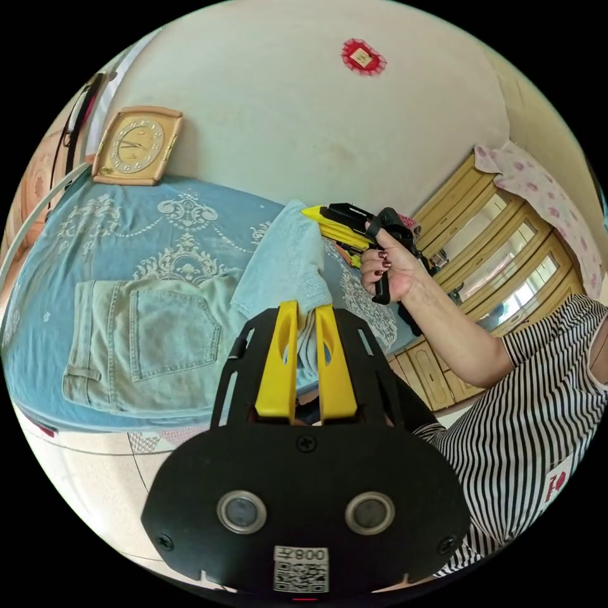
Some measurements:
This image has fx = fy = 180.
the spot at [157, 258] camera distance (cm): 38
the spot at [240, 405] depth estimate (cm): 6
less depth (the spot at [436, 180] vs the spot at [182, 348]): spot at [182, 348]
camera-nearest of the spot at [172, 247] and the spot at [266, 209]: spot at [172, 247]
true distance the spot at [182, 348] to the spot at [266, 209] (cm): 84
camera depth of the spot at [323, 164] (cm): 89
